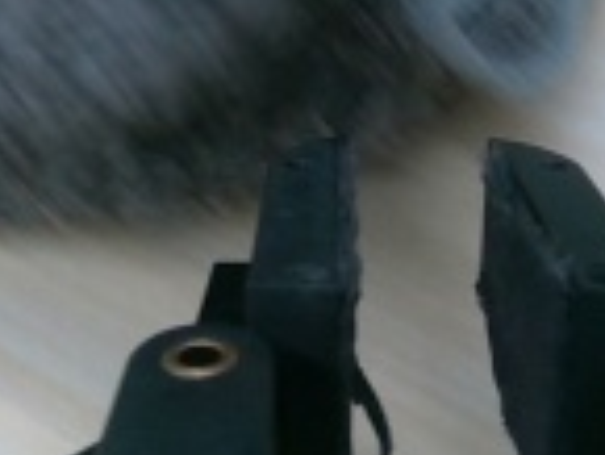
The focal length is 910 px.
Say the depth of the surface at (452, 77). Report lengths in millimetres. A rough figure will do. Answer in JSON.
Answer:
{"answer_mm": 161}
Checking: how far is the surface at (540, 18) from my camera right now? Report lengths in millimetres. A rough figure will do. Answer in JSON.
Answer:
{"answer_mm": 156}
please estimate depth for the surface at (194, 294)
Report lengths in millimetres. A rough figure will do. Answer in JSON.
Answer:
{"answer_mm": 161}
